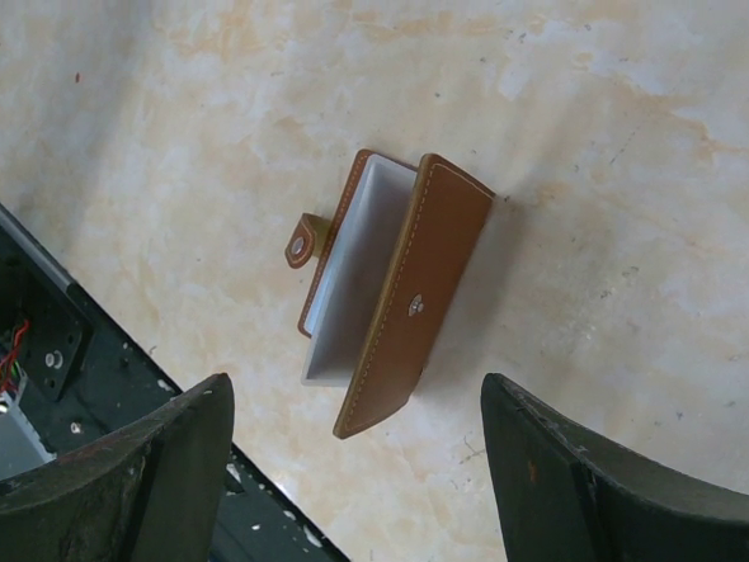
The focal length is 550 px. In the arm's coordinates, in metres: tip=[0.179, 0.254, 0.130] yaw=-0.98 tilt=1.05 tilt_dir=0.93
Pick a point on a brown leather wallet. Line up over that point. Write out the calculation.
Brown leather wallet: at (381, 317)
Spot straight below the gripper: (493, 373)
Gap right in the image: about -0.023 m
Gap up in the image: about 0.023 m
Image right, in the arm's axes = (cos(yaw), sin(yaw)) = (cos(-0.98), sin(-0.98)) = (0.557, -0.830)
Image up, in the arm's axes = (-sin(yaw), cos(yaw)) = (0.830, 0.557)
Move = gap right * image right + gap up * image up = -0.023 * (0.557, -0.830) + 0.023 * (0.830, 0.557) = (0.006, 0.032) m
New position = tip + move = (0.179, 0.254) + (0.006, 0.032) = (0.185, 0.286) m
Distance to move = sqrt(0.006^2 + 0.032^2) = 0.033 m
Lined up before moving (within 0.02 m)? 0.033 >= 0.02, so no
